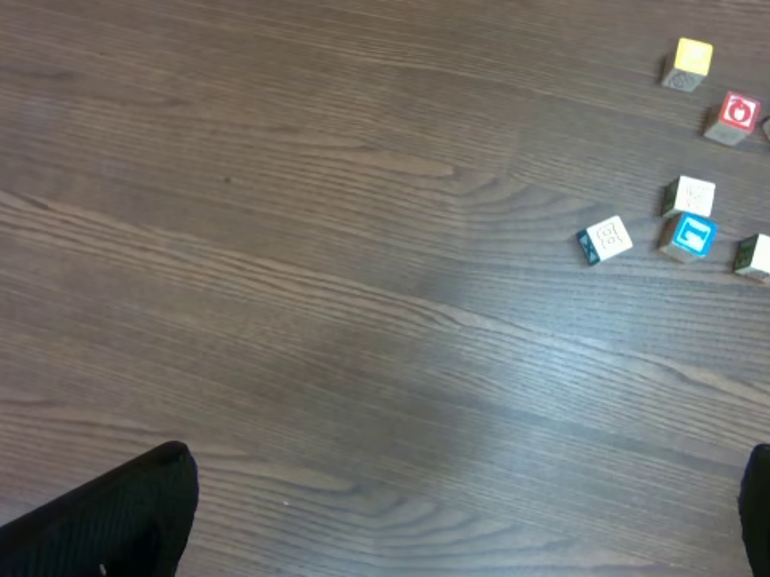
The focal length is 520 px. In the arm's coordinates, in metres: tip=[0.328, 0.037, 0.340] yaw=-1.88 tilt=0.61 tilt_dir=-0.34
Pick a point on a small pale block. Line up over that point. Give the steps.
Small pale block: pixel (603, 239)
Spot straight below the gripper: (449, 393)
Offset right in the image: about 0.126 m
Offset up in the image: about 0.126 m
Image right, in the arm's axes = (cos(yaw), sin(yaw)) = (cos(-1.88), sin(-1.88)) = (-0.304, -0.953)
Image up, in the arm's axes = (-sin(yaw), cos(yaw)) = (0.953, -0.304)
Move = offset right * image right + offset up * image up = 0.126 * (-0.304, -0.953) + 0.126 * (0.953, -0.304) = (0.082, -0.158) m
Target = tip + move = (0.328, 0.037) + (0.082, -0.158) = (0.410, -0.121) m
Distance to move = sqrt(0.082^2 + (-0.158)^2) = 0.178 m
Lined up before moving (within 0.02 m)? 0.178 >= 0.02, so no
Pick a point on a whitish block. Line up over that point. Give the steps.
Whitish block: pixel (688, 191)
Spot straight below the gripper: (449, 393)
Offset right in the image: about 0.198 m
Offset up in the image: about 0.168 m
Image right, in the arm's axes = (cos(yaw), sin(yaw)) = (cos(-1.88), sin(-1.88)) = (-0.304, -0.953)
Image up, in the arm's axes = (-sin(yaw), cos(yaw)) = (0.953, -0.304)
Move = offset right * image right + offset up * image up = 0.198 * (-0.304, -0.953) + 0.168 * (0.953, -0.304) = (0.100, -0.240) m
Target = tip + move = (0.328, 0.037) + (0.100, -0.240) = (0.428, -0.203) m
Distance to move = sqrt(0.100^2 + (-0.240)^2) = 0.260 m
Lined up before moving (within 0.02 m)? 0.260 >= 0.02, so no
